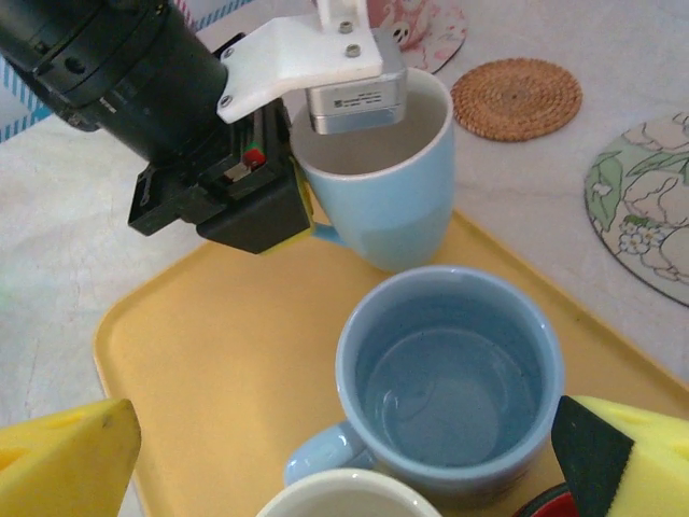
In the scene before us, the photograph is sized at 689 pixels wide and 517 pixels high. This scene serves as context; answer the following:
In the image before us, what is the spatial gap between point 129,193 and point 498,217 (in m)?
0.34

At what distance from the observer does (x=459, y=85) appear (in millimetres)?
389

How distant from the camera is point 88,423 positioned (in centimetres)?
7.6

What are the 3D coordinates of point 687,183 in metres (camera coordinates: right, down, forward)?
(0.238, -0.052, 0.287)

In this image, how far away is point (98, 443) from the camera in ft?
0.26

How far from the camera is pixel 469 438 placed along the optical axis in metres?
0.23

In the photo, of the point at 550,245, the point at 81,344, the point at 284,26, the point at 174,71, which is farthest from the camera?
the point at 81,344

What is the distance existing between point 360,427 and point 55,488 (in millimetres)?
116

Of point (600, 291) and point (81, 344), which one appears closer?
point (600, 291)

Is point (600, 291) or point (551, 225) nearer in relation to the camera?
point (600, 291)

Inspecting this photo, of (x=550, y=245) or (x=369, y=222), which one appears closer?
(x=369, y=222)

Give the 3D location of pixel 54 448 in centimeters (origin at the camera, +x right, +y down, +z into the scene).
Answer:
(-4.6, 3.1, 6.8)

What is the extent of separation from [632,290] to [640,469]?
0.766ft

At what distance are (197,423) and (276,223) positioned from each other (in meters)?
0.15

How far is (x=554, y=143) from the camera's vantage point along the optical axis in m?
0.33

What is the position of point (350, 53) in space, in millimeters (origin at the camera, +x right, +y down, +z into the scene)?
(4, -82, 166)

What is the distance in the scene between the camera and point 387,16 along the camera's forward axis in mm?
405

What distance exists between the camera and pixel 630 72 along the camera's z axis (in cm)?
35.7

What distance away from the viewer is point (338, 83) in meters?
0.16

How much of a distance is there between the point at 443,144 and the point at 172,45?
0.405ft

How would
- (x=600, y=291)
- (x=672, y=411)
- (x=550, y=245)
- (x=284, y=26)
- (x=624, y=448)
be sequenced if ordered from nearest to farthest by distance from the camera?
(x=624, y=448) → (x=284, y=26) → (x=672, y=411) → (x=600, y=291) → (x=550, y=245)

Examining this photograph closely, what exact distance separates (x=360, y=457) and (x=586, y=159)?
0.915 feet

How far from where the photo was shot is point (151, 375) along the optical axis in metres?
0.29
